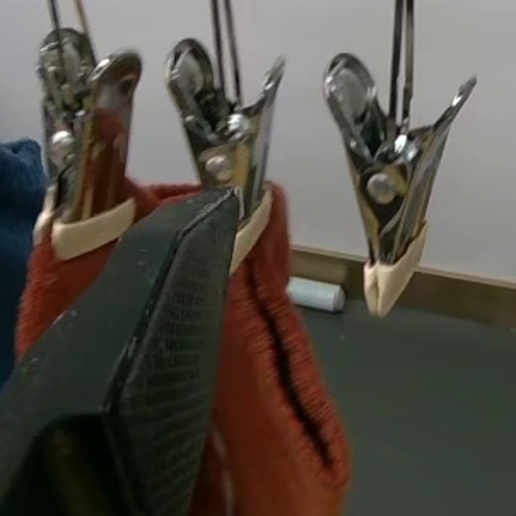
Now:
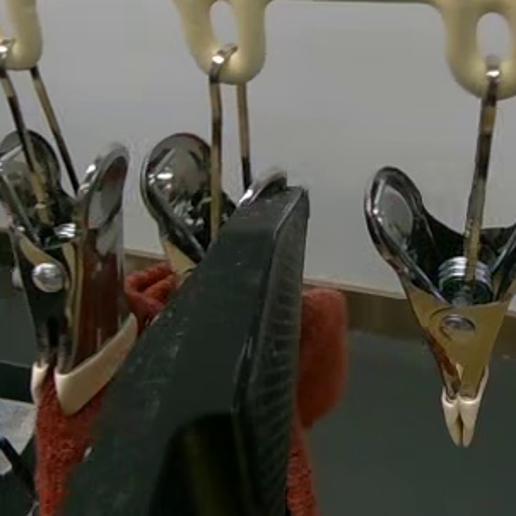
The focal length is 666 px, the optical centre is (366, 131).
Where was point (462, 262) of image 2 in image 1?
[402, 140]
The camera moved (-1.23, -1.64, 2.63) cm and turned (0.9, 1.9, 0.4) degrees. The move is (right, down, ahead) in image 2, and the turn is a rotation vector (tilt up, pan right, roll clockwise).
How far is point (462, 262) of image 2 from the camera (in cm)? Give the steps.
In image 1: (402, 140)
Lens distortion: small
With the camera's turn undone = (402, 140) rotated by (-0.9, -1.9, -0.4) degrees = (380, 150)
Parallax in y = 150 - 262 = -112 px
Pixels from centre = 150 - 131 = 19 px
Depth = (focal length * move down - pixels from centre * move ahead) / parallax = (666 * (-1.64) - 19 * 2.63) / (-112) = (-1092.24 - 49.97) / (-112) = -1142.21 / (-112) = 10.2 cm
